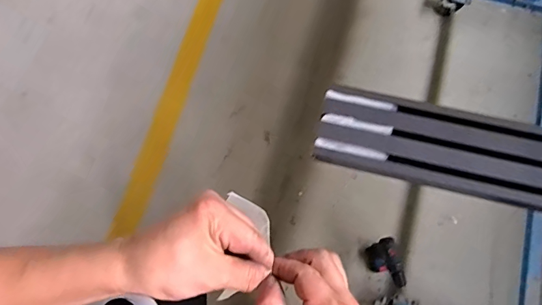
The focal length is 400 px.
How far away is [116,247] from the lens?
330 mm

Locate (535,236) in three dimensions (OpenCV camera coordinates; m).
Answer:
(0.741, 0.235, 1.135)

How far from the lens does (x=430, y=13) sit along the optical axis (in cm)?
186.3

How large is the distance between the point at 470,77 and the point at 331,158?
1349 mm

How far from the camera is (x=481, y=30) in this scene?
188.9 cm

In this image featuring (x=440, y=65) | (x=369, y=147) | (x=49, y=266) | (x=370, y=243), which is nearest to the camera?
(x=49, y=266)

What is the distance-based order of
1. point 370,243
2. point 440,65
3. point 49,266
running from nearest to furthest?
1. point 49,266
2. point 370,243
3. point 440,65

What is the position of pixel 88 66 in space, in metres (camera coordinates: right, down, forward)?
(-0.861, -0.408, 1.913)

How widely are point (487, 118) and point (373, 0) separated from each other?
1.34m

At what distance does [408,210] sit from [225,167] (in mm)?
729

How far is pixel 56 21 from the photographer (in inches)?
74.06

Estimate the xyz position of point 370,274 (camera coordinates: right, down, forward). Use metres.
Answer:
(0.354, 0.433, 1.443)

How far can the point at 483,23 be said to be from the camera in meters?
1.88

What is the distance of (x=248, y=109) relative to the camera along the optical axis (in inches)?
64.08

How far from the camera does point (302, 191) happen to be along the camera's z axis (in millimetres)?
1569

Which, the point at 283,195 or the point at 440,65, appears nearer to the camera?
the point at 283,195

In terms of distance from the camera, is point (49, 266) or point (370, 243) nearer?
point (49, 266)

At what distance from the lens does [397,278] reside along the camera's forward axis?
1280 millimetres

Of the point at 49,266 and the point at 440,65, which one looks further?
the point at 440,65

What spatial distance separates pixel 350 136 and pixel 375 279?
900mm

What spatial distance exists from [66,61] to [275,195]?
3.862 feet

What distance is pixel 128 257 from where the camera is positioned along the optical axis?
0.32 metres

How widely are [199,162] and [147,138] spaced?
225 mm
